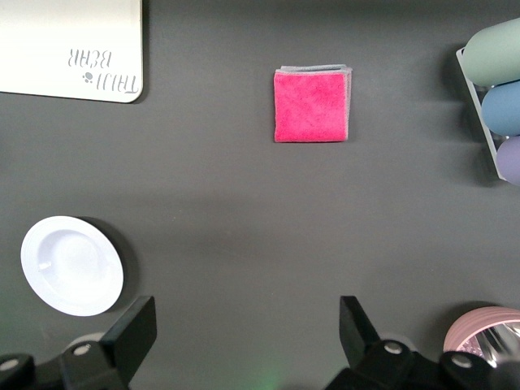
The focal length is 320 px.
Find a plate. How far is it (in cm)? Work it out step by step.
Position in the image: (71, 263)
Opposite edges: (33, 226), (111, 305)
Size in pixels = √((111 - 33)² + (305 - 226)²) = 111 px
Actual size ≈ 22.0 cm
Distance = focal length × actual size / size in pixels = 320 × 22.0 / 111 = 63.4 cm
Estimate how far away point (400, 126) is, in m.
0.518
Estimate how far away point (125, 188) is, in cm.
60.6
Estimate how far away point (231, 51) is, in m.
0.523
